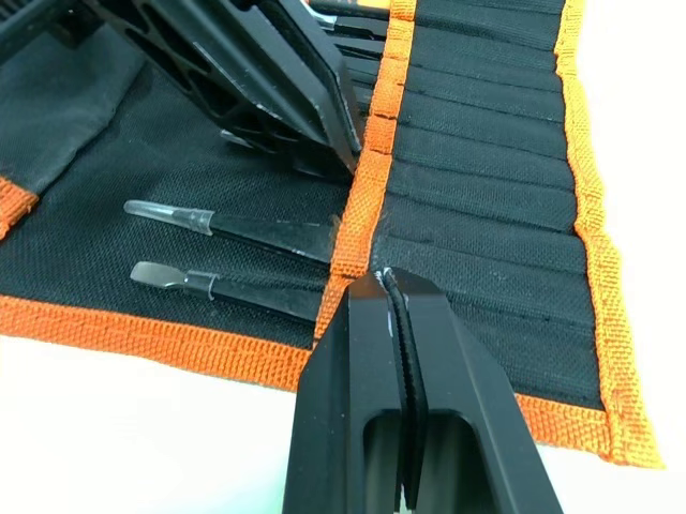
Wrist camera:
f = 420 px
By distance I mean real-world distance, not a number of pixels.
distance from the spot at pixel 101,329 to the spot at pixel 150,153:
56 mm
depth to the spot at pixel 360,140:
117 mm
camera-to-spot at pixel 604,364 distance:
93 mm
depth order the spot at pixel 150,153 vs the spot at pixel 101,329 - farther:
the spot at pixel 150,153
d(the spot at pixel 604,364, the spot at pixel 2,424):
133 mm
